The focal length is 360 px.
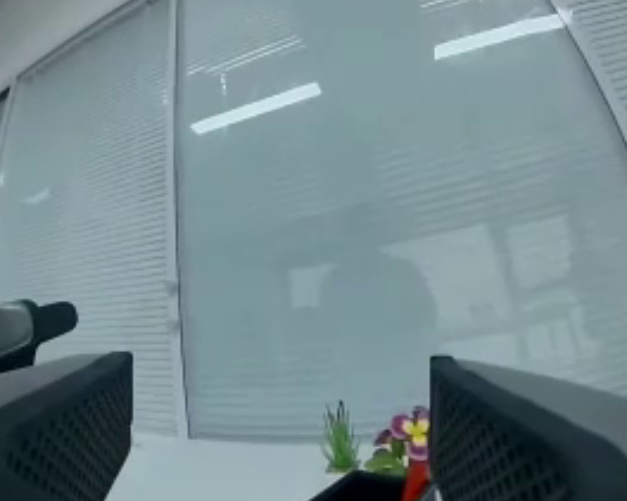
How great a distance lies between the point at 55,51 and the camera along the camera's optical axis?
4.095 ft

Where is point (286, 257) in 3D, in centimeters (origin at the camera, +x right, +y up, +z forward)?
(-6.1, -1.7, 81.8)

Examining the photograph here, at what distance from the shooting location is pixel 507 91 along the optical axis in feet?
2.304

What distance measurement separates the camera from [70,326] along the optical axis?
0.815 ft

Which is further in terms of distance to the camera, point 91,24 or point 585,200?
point 91,24

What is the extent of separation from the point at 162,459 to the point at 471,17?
121.9 cm

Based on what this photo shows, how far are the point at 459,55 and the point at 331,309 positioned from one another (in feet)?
2.137

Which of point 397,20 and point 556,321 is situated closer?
point 556,321

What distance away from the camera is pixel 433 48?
2.499 ft

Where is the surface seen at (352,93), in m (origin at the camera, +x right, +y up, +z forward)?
(0.101, 0.375, 0.813)

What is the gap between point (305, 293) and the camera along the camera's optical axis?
79.7cm

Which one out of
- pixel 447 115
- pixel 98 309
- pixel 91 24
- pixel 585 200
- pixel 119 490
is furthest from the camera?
pixel 91 24

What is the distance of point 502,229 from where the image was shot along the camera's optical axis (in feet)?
2.260

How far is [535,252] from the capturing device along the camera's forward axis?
66.6cm

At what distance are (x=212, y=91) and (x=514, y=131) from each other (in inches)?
31.25

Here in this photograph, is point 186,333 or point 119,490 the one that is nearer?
point 119,490

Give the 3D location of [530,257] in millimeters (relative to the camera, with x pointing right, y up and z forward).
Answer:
(425, -25, 667)

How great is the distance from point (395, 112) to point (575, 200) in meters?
0.427

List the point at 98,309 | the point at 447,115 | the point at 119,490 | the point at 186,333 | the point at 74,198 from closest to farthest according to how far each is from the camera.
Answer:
the point at 119,490
the point at 447,115
the point at 186,333
the point at 98,309
the point at 74,198

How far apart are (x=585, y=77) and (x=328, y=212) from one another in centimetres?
66.0

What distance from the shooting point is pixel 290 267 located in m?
0.812

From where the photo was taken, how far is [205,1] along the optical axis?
1008 millimetres

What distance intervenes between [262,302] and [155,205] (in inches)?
16.65
